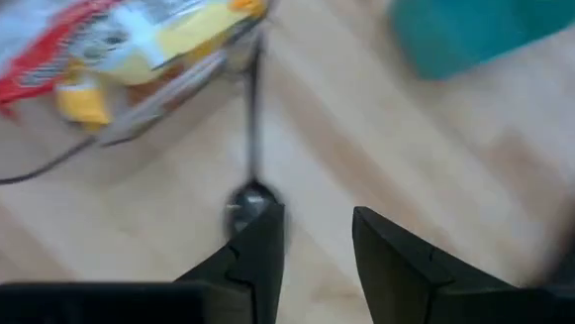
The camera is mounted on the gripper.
Operator: Which is more close to camera, the spot at pixel (151, 141) or the spot at pixel (335, 37)?
a: the spot at pixel (151, 141) b: the spot at pixel (335, 37)
Robot: a
Operator: how far apart the spot at pixel (151, 141) and the spot at pixel (27, 83)
a: 5.2 cm b: 16.1 cm c: 9.1 cm d: 28.5 cm
Robot: c
Operator: Of the two, the spot at pixel (153, 278) and the spot at pixel (27, 83), which one is farther back?
a: the spot at pixel (153, 278) b: the spot at pixel (27, 83)
Robot: a
Operator: In terms of distance from the camera, does the spot at pixel (189, 186) exceed the spot at pixel (554, 187)?
a: Yes b: No
Robot: b
Operator: I'd like the distance from the camera to the spot at pixel (195, 244).
a: 41.7 cm b: 23.3 cm
Robot: b
